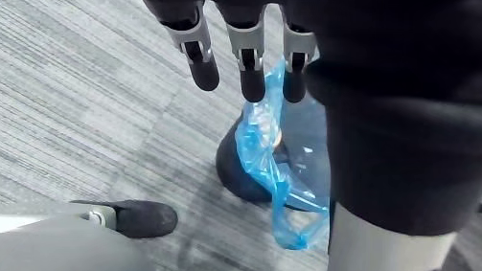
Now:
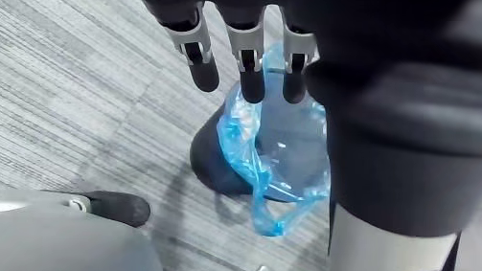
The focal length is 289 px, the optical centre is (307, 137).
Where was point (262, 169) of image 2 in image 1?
[280, 179]
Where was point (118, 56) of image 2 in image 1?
[145, 68]
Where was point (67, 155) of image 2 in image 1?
[99, 166]
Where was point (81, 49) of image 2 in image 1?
[111, 63]
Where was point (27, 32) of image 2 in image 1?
[60, 49]
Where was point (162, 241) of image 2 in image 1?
[189, 249]
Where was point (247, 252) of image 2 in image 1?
[276, 261]
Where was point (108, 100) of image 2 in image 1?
[137, 110]
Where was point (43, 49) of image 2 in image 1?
[75, 65]
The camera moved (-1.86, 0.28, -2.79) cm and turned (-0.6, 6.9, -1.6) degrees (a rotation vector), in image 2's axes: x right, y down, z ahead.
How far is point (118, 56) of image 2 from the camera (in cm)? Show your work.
Same point in image 1: (145, 68)
Lens distortion: small
With the camera's turn undone = (145, 68) rotated by (0.6, -6.9, 1.6) degrees = (97, 54)
Shift in x = 97 - 118 = -21 px
Pixels from centre = 97 - 307 = -210 px
Depth = (focal length * move right - pixels from centre * move ahead) / shift = (289 * (-1.86) - (-210) * (-2.79)) / (-21) = (-537.54 - 585.9) / (-21) = -1123.44 / (-21) = 53.5 cm
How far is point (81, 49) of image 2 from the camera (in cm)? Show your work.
Same point in image 1: (111, 63)
Lens distortion: small
With the camera's turn undone = (111, 63) rotated by (0.6, -6.9, 1.6) degrees = (57, 46)
Shift in x = 57 - 81 = -24 px
Pixels from centre = 57 - 307 = -250 px
Depth = (focal length * move right - pixels from centre * move ahead) / shift = (289 * (-1.86) - (-250) * (-2.79)) / (-24) = (-537.54 - 697.5) / (-24) = -1235.04 / (-24) = 51.5 cm
